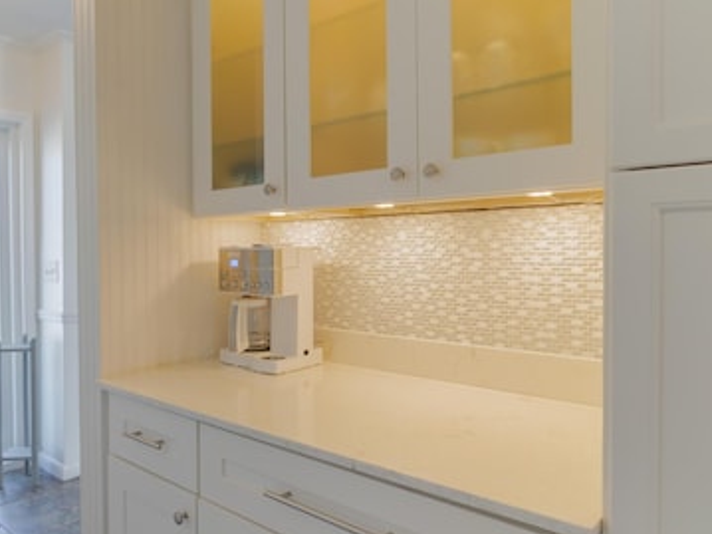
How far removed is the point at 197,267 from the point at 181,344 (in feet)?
0.83

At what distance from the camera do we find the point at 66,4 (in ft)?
7.89

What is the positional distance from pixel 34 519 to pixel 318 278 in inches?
73.3

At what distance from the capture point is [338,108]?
139cm

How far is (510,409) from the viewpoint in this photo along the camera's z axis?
1315 mm

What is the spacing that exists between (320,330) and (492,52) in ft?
3.24

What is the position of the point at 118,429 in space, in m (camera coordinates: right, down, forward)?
(-0.66, 0.45, 1.44)

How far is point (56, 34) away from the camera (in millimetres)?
2691

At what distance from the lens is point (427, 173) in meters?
1.23

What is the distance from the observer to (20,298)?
2819 mm

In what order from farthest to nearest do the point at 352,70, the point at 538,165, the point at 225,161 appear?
the point at 225,161, the point at 352,70, the point at 538,165

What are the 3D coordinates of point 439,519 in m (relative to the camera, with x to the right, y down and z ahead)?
(0.12, 0.39, 0.89)

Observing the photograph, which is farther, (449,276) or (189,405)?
(449,276)

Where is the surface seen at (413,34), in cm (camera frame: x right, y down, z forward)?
(12, -50, 123)

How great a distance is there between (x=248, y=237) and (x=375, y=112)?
30.0 inches

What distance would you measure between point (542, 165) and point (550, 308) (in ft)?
1.45

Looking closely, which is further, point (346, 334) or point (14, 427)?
point (14, 427)

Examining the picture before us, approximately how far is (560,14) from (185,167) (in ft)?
3.59

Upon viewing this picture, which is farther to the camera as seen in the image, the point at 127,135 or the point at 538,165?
the point at 127,135

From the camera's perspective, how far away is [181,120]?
1.67 m

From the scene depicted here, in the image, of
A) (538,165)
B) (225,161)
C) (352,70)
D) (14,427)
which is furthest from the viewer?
(14,427)

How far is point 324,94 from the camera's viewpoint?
4.63 feet

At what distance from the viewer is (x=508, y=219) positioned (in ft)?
4.89
